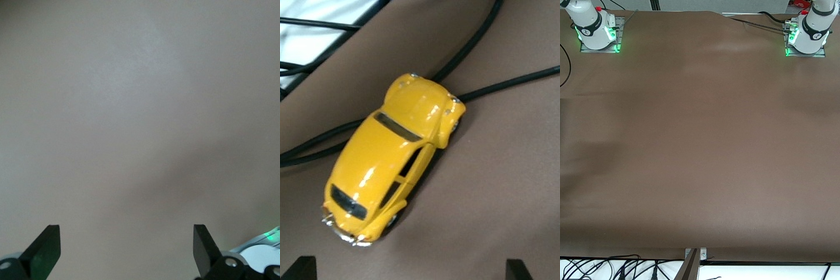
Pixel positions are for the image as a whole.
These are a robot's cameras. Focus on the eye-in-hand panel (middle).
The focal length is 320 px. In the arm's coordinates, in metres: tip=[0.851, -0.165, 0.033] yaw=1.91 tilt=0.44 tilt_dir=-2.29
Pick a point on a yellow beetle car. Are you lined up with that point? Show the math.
Yellow beetle car: at (393, 157)
Going straight down, the gripper lands at: (430, 260)
Offset right in the picture ≈ -0.010 m
Offset up in the picture ≈ 0.055 m
Picture right, in the arm's axes = (cos(yaw), sin(yaw)) = (cos(1.91), sin(1.91)) = (-0.333, 0.943)
Picture up, in the arm's axes = (-sin(yaw), cos(yaw)) = (-0.943, -0.333)
Move = offset right * picture right + offset up * picture up = -0.010 * (-0.333, 0.943) + 0.055 * (-0.943, -0.333) = (-0.049, -0.028) m
Target = tip + move = (0.851, -0.165) + (-0.049, -0.028) = (0.802, -0.193) m
Distance to move = sqrt((-0.049)^2 + (-0.028)^2) = 0.056 m
Lined up (within 0.02 m)? 0.056 >= 0.02, so no
